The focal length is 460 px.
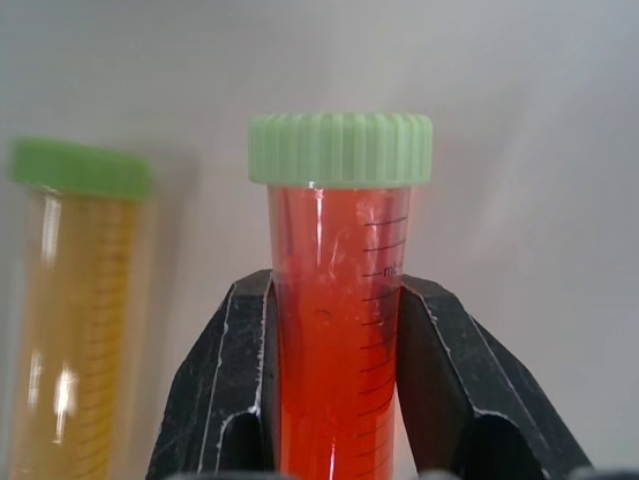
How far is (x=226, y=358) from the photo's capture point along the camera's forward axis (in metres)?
0.07

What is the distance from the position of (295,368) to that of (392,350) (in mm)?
19

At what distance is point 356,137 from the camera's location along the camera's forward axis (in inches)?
2.94

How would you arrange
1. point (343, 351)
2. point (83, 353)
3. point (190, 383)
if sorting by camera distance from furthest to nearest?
1. point (83, 353)
2. point (343, 351)
3. point (190, 383)

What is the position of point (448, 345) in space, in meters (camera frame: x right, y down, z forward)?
(0.019, 0.016, 0.069)

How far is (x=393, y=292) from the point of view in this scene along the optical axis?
0.09 metres

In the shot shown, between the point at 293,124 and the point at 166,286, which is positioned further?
the point at 166,286

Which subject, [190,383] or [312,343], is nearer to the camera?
[190,383]

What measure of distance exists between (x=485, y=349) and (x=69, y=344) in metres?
0.11

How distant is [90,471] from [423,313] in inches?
4.53

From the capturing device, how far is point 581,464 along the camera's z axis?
5.8cm

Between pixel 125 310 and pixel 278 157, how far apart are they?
0.286 ft

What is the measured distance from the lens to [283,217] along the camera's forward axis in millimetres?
82

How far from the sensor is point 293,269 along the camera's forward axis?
0.271 ft

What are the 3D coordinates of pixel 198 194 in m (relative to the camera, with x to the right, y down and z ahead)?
(-0.037, -0.014, 0.137)

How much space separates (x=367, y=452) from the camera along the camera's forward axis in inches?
3.61

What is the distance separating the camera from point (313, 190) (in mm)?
78

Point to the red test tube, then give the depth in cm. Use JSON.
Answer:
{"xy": [341, 305], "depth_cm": 8.1}
